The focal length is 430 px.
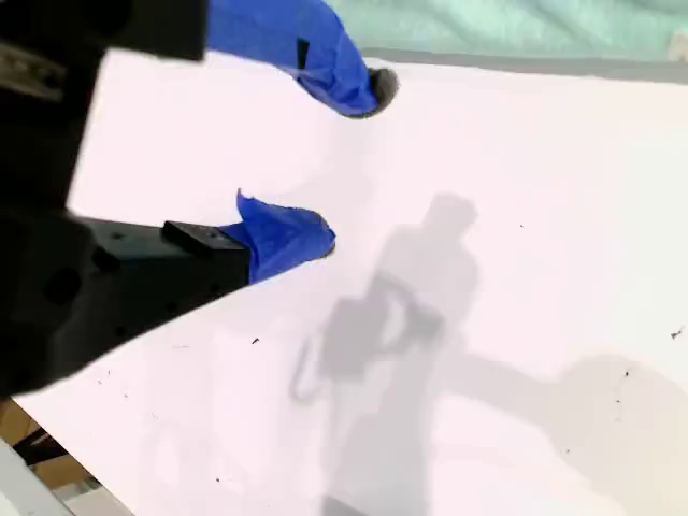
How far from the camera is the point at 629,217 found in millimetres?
124
